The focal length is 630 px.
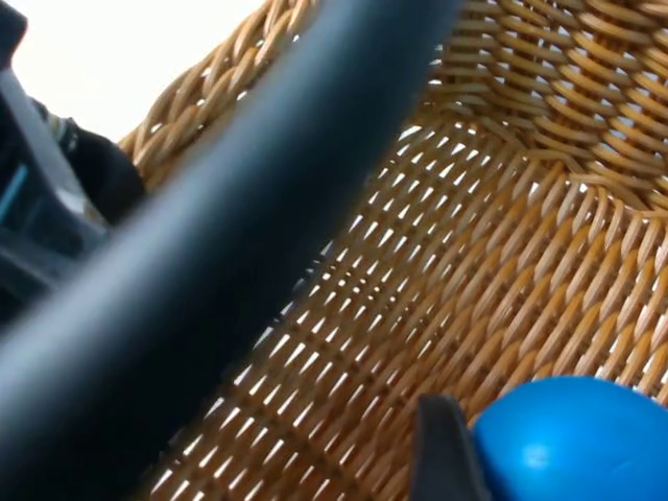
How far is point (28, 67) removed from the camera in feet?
1.318

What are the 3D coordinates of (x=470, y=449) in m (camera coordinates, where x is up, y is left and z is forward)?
(-0.027, -0.020, 0.095)

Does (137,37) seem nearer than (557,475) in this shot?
No

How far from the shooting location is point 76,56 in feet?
1.346

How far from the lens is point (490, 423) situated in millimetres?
116

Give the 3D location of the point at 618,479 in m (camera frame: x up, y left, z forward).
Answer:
(-0.033, -0.045, 0.102)

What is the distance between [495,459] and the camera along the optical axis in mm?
111

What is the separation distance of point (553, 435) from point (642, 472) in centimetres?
1.4

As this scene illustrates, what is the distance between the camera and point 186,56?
410mm

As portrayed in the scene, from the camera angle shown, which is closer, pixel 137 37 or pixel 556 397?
pixel 556 397

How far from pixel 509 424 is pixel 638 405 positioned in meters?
0.022

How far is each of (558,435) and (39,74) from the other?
39.6 cm

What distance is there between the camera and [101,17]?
1.405 feet

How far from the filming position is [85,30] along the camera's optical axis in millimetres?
421

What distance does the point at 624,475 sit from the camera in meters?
0.102

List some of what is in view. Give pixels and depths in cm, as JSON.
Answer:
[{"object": "blue ball", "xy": [570, 439], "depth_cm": 10.6}]
